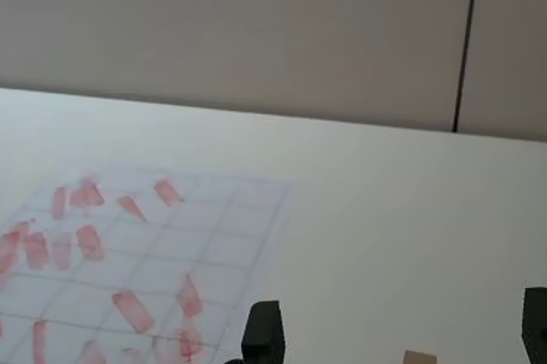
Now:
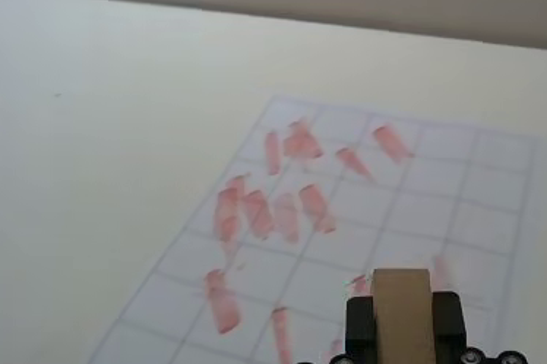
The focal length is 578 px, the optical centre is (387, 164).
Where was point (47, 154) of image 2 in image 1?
out of view
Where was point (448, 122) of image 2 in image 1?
[217, 174]
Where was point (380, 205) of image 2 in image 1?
[147, 238]
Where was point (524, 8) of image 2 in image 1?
[288, 86]
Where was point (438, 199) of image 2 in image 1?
[197, 231]
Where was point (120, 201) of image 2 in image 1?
out of view
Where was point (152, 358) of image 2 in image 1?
out of view
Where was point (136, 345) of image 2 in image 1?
out of view
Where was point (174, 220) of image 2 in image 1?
out of view
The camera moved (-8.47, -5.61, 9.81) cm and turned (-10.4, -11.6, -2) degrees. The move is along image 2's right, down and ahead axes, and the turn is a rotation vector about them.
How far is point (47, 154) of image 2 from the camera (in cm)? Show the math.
In image 1: out of view, so can't triangulate
Estimated depth ≈ 40.4 cm
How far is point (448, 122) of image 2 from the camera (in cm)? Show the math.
In image 1: (217, 174)
Lens distortion: small
With the camera's turn undone = (217, 174) rotated by (10.4, 11.6, 2) degrees = (339, 66)
Disparity in x = 339 - 448 = -109 px
Pixels from centre = 339 - 387 = -48 px
Depth = (focal length × move right - pixels from centre × move ahead) / disparity = (578 × (-8.47) - (-48) × 9.81) / (-109) = (-4895.66 - (-470.88)) / (-109) = -4424.78 / (-109) = 40.6 cm
